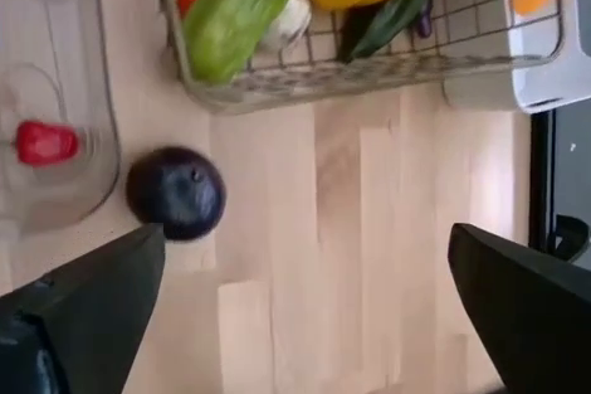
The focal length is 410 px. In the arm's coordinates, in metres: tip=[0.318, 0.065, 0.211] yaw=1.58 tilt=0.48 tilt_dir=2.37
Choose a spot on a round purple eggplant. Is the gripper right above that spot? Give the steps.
Round purple eggplant: pixel (176, 190)
Where the gripper would land: (199, 201)
Gap right in the picture ≈ -0.015 m
Gap up in the picture ≈ 0.007 m
Picture right, in the arm's axes = (cos(yaw), sin(yaw)) = (cos(1.58), sin(1.58)) = (-0.009, 1.000)
Picture up, in the arm's axes = (-sin(yaw), cos(yaw)) = (-1.000, -0.009)
Move = gap right × picture right + gap up × picture up = -0.015 × (-0.009, 1.000) + 0.007 × (-1.000, -0.009) = (-0.007, -0.015) m
Target = tip + move = (0.318, 0.065) + (-0.007, -0.015) = (0.311, 0.050) m
Distance to move = √((-0.007)² + (-0.015)²) = 0.017 m
Lined up (within 0.02 m)? 0.017 < 0.02, so yes
